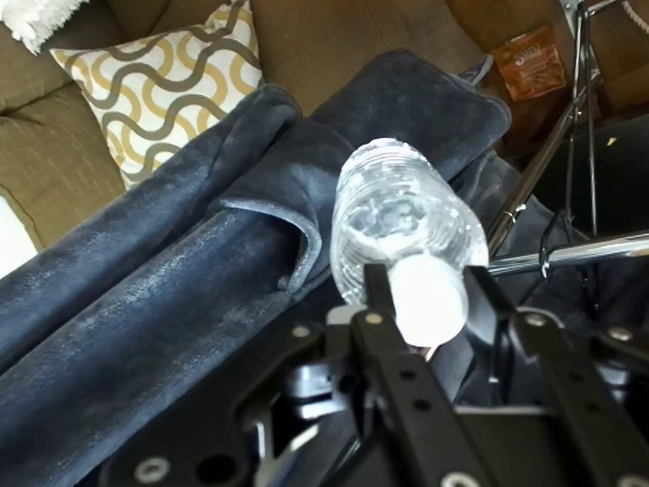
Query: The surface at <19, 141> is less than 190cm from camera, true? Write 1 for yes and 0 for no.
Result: 1
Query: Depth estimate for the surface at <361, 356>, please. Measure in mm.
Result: About 108mm
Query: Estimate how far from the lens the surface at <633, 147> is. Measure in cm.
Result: About 75.7cm
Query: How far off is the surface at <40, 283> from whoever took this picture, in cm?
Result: About 29.4cm
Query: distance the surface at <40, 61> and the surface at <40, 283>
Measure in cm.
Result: About 106.6cm
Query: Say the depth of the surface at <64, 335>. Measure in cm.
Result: About 29.0cm
